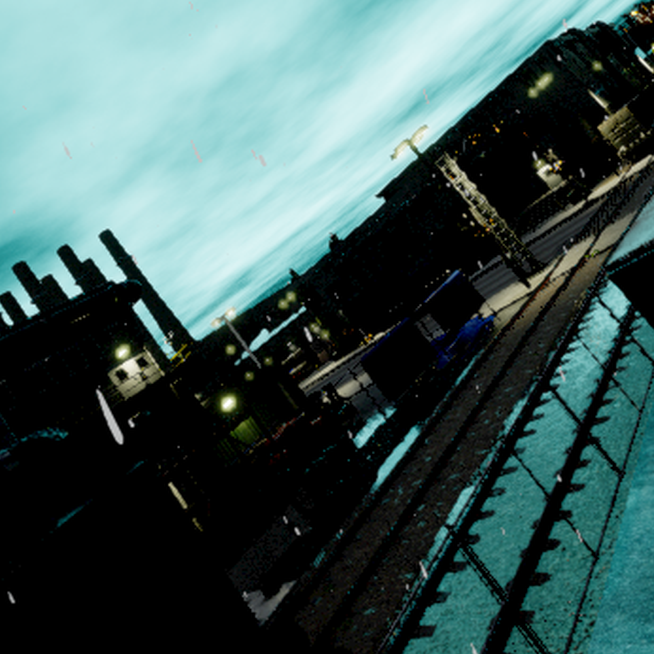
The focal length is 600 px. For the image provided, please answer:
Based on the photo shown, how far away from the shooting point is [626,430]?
12653 millimetres

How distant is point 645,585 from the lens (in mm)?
9063

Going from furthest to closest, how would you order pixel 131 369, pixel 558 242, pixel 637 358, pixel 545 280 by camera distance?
pixel 558 242
pixel 131 369
pixel 545 280
pixel 637 358

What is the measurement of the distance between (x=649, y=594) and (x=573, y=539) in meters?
1.66

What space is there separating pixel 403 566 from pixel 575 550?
171 inches

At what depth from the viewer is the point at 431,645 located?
407 inches

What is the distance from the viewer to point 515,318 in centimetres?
2766

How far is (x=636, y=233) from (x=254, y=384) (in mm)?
23561

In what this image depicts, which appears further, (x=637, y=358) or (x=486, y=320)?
(x=486, y=320)

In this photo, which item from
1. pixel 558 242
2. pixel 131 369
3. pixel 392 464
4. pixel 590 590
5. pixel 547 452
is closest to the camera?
pixel 590 590

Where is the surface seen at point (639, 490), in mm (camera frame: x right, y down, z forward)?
(5019, 2595, 11011)

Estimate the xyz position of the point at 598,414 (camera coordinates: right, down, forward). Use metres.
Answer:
(5.58, 1.75, 13.83)

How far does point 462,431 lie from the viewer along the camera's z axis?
18.3 metres

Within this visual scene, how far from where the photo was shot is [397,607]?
12317 millimetres

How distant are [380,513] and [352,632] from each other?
4.95m

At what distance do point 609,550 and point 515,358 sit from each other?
41.0 ft

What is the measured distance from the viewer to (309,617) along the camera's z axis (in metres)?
14.2

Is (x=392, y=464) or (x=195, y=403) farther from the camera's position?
(x=195, y=403)

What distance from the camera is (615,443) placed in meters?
12.4

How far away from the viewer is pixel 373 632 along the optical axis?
1205 cm

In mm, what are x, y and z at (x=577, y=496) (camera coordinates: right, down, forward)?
(4218, 2838, 11469)

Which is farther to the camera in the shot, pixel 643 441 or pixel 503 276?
pixel 503 276

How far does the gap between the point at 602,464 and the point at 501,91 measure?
7865 cm
